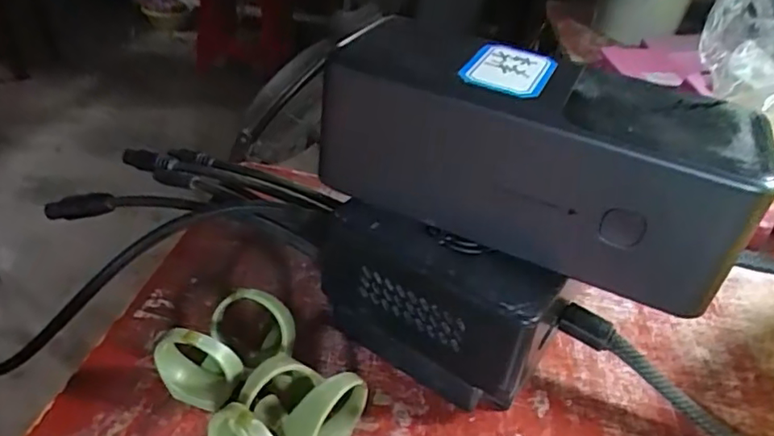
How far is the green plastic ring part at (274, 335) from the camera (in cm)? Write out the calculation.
Endpoints: (209, 327), (295, 327)
Actual size ≈ 2.8 cm
Apparent size = 295 - 209 = 86 px
Focal length ≈ 580 px
Depth = focal length × actual size / apparent size = 580 × 2.8 / 86 = 18.9 cm
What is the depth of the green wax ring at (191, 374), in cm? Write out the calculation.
Endpoints: (154, 347), (234, 389)
Actual size ≈ 2.8 cm
Apparent size = √((234 - 154)² + (389 - 347)²) = 90 px
Depth = focal length × actual size / apparent size = 580 × 2.8 / 90 = 18.0 cm
